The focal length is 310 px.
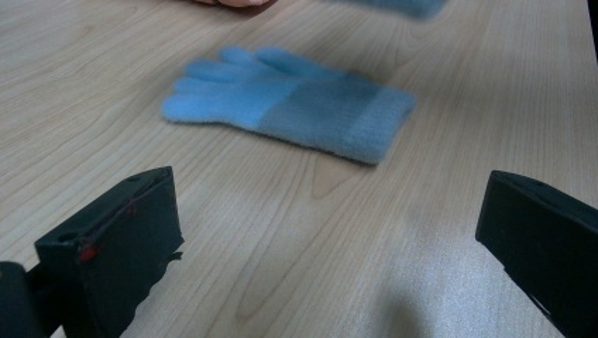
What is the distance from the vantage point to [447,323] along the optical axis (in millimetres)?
108

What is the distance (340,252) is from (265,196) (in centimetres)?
4.2

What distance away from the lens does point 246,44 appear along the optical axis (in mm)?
225

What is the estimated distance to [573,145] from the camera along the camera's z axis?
16.8cm

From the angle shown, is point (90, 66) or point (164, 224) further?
point (90, 66)

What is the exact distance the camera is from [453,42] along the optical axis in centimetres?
23.7

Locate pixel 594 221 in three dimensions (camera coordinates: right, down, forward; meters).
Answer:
(0.058, 0.010, 0.060)

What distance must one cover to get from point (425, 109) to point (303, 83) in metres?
0.075

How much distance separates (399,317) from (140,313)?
0.300ft

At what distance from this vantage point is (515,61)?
22.3cm

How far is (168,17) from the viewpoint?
0.249 meters

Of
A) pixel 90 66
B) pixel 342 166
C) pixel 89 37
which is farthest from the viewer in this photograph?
pixel 89 37

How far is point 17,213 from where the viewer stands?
13.0 cm

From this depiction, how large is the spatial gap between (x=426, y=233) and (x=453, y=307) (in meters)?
0.030

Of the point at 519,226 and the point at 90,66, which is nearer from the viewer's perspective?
the point at 519,226

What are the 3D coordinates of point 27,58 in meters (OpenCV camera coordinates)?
(-0.183, -0.075, 0.205)

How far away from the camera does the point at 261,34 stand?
0.235m

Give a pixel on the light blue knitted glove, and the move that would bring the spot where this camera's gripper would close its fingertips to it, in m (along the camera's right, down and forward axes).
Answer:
(294,106), offset (-0.012, -0.041, 0.048)
